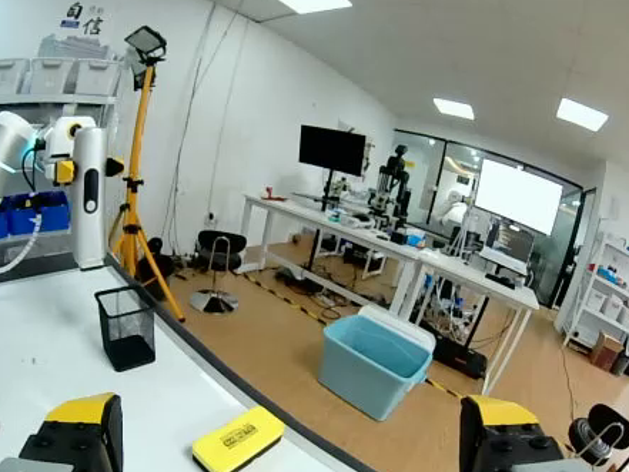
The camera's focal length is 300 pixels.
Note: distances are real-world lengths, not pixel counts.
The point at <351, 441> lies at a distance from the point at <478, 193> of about 1.74 m.
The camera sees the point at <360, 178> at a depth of 5.24 m.
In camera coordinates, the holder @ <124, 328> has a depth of 0.33 m.
